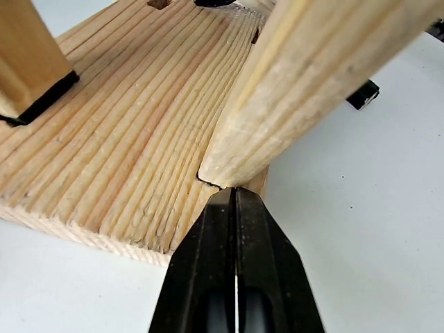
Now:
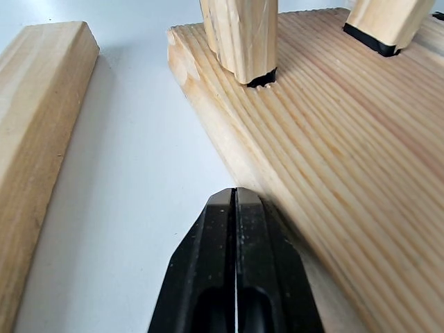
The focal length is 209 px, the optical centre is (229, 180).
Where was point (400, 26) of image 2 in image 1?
out of view
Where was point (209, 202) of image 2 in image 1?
on the gripper
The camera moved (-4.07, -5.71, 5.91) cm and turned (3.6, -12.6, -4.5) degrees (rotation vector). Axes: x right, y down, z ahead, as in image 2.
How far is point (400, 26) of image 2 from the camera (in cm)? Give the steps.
Match in image 1: out of view, so can't triangulate
Depth by eye ~ 11.7 cm
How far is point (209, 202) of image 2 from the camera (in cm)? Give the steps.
Match in image 1: it moves with the camera, so can't triangulate
Depth by eye ~ 8.5 cm
